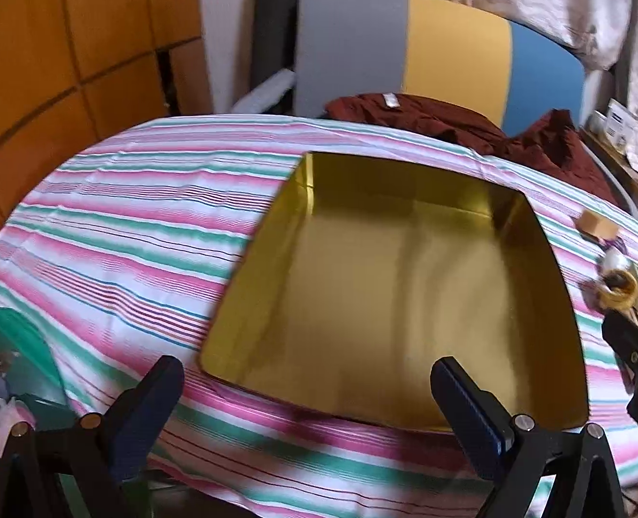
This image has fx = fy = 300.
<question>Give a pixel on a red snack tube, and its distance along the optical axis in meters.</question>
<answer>red snack tube not visible</answer>
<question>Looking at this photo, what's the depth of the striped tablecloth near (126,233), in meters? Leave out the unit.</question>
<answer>0.312</answer>
